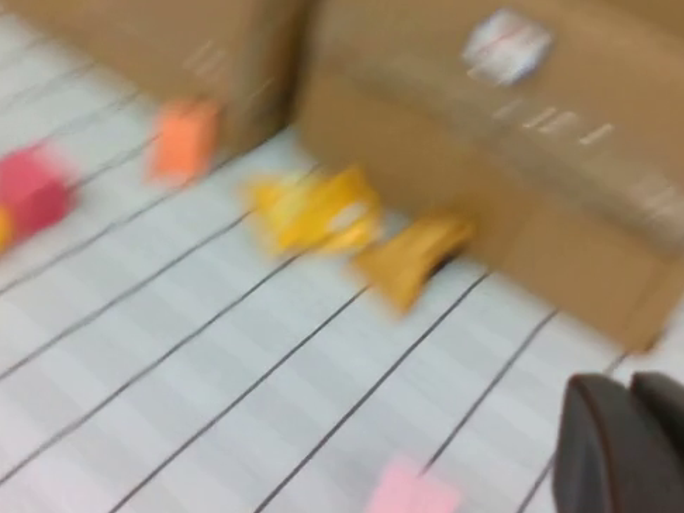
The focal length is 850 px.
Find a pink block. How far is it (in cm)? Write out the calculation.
Position in the image: (31, 185)
Edges: (9, 155), (54, 224)
Span in the image = √((54 - 9)² + (224 - 155)²) = 82 px
Physical span ≈ 5.0 cm
Depth = focal length × physical span / span in the image = 850 × 5.0 / 82 = 51.8 cm
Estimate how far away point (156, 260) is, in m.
0.527
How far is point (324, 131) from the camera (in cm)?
60.7
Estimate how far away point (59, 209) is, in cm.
53.5
